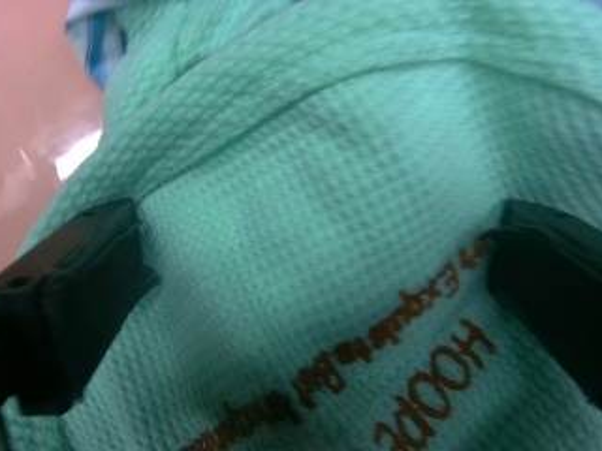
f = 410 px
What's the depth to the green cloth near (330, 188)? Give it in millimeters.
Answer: About 72 mm.
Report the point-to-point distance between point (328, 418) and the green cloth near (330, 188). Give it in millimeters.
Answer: Around 41 mm, point to point.
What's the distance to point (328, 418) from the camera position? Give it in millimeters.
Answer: Approximately 74 mm.
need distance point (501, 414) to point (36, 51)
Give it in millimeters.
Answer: The distance is about 137 mm.
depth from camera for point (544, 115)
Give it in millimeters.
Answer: It's about 74 mm away.
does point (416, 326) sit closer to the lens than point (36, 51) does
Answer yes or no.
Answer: yes
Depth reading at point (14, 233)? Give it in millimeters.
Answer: Looks like 106 mm.
